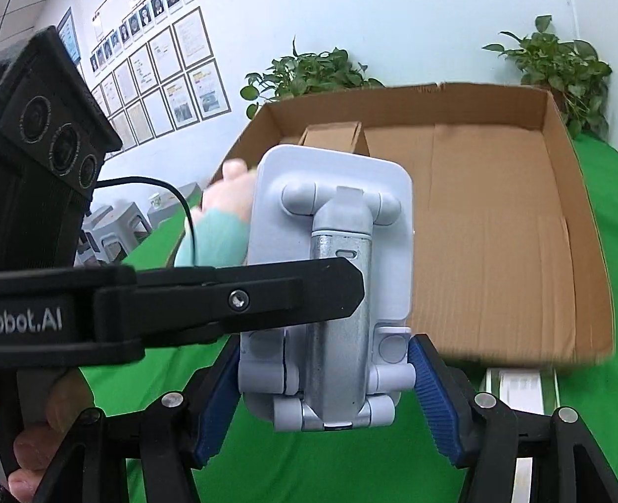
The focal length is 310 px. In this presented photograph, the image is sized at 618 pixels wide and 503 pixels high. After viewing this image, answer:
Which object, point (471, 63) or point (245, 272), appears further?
point (471, 63)

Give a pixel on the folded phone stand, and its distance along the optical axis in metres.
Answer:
(333, 282), 0.088 metres

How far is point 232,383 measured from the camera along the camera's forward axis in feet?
0.306

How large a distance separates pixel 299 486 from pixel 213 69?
5.819 feet

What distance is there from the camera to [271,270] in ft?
0.265

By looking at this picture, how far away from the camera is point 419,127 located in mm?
417

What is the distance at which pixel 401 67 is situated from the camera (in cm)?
104.7

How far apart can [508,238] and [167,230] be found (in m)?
0.687

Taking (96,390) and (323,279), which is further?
(96,390)

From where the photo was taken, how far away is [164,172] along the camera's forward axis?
2.065 meters

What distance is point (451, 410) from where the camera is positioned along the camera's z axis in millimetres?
68

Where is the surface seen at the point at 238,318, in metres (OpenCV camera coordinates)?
(-0.017, 0.016, 0.072)

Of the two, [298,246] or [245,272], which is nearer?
[245,272]

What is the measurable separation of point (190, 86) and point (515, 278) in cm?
186.7

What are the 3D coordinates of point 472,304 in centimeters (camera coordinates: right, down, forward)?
(15.5, 5.0, 25.6)

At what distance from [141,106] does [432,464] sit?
94.31 inches

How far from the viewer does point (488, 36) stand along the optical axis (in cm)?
80.1

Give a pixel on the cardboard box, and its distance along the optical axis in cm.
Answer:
(576, 193), 22.1 cm

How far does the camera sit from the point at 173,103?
1.652m
